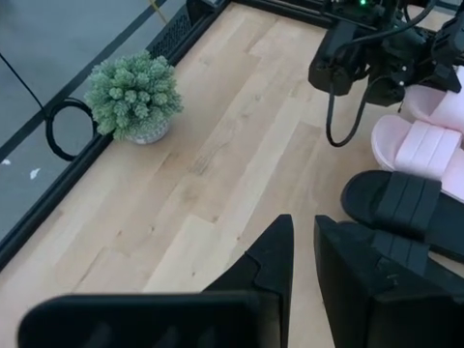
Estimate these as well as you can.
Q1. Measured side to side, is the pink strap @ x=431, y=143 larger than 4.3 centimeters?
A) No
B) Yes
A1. B

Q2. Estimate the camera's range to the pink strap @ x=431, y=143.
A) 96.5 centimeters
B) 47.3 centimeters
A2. B

